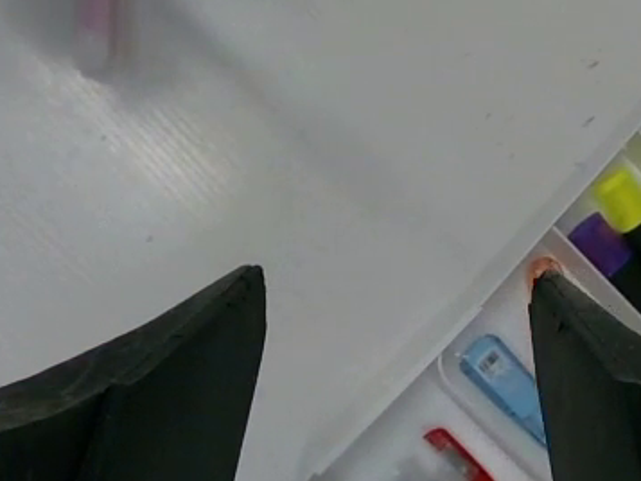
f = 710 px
**How far is the white divided tray @ <444, 358> from me, looking through this camera?**
approximately 15.5 inches

**How far is the point at <471, 309> from me, looking through this camera?**
approximately 15.4 inches

**How far is the point at <61, 338> from me, looking through this camera?**
approximately 15.2 inches

**How far is the blue marker @ <501, 381> from me, looking through this camera?**
approximately 15.0 inches

